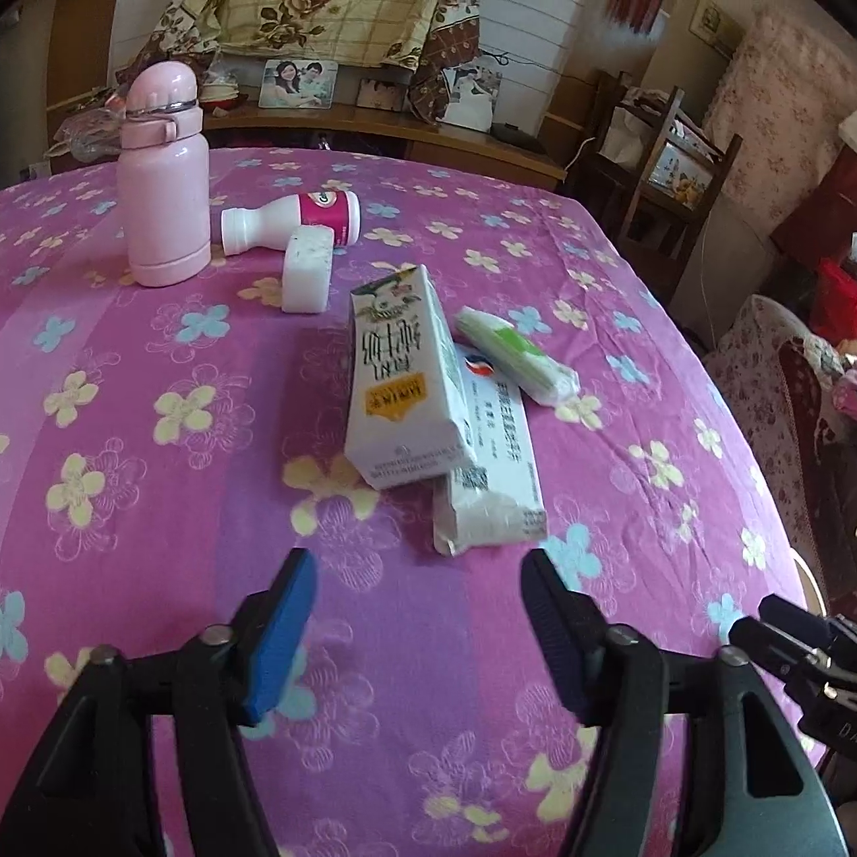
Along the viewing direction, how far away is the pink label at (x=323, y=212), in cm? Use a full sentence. The pink label at (x=323, y=212) sits 26.1 cm from the camera.
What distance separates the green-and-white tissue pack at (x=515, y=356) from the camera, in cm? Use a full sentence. The distance from the camera to the green-and-white tissue pack at (x=515, y=356) is 21.9 cm.
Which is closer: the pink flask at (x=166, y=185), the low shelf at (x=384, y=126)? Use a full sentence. Of the pink flask at (x=166, y=185) and the low shelf at (x=384, y=126), the one in front from the camera's view is the pink flask.
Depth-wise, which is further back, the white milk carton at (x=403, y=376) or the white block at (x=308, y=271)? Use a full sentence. Of the white milk carton at (x=403, y=376) and the white block at (x=308, y=271), the more distant from the viewpoint is the white block.
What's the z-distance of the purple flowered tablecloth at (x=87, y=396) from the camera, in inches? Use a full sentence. From the viewpoint of this photo, the purple flowered tablecloth at (x=87, y=396) is 6.9 in away.
